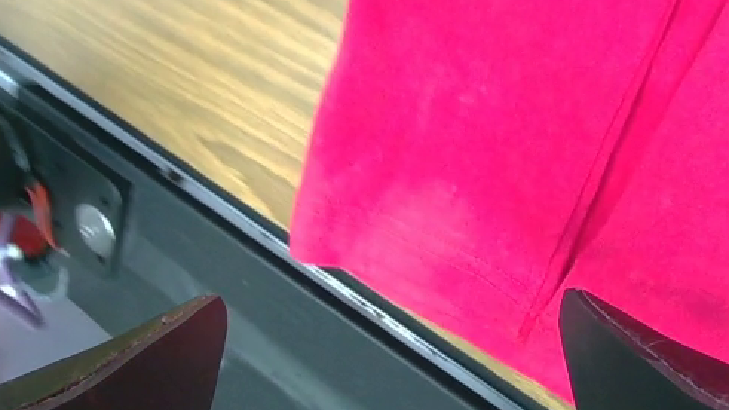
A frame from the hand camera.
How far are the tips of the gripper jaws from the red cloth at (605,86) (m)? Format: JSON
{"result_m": 0.097}
